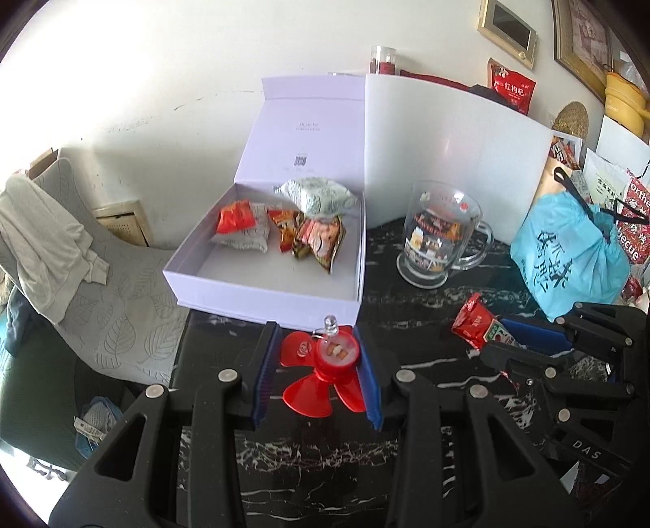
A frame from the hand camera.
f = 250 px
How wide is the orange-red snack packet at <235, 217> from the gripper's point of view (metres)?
About 0.048 meters, judging by the image.
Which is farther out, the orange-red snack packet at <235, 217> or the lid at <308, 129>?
The lid is deeper.
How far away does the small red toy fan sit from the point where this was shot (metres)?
It's roughly 0.097 meters from the lens.
